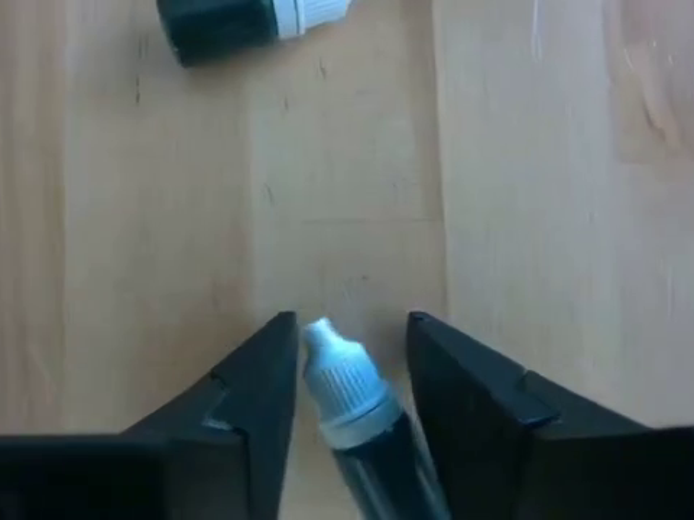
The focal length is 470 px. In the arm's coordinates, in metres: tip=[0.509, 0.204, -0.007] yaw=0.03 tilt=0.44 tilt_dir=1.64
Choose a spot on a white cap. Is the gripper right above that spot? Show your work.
White cap: pixel (359, 409)
Spot straight below the gripper: (363, 339)
Error right in the image ~ -0.002 m
Error up in the image ~ -0.012 m
Image right, in the arm's axes = (cos(yaw), sin(yaw)) = (cos(0.03), sin(0.03)) = (1.000, 0.030)
Image up, in the arm's axes = (-sin(yaw), cos(yaw)) = (-0.030, 1.000)
Move = error right * image right + error up * image up = -0.002 * (1.000, 0.030) + (-0.012) * (-0.030, 1.000) = (-0.002, -0.012) m
Target = tip + move = (0.509, 0.204) + (-0.002, -0.012) = (0.507, 0.192) m
Distance to move = sqrt((-0.002)**2 + (-0.012)**2) = 0.012 m
Lined up (within 0.02 m)? 0.012 < 0.02, so yes
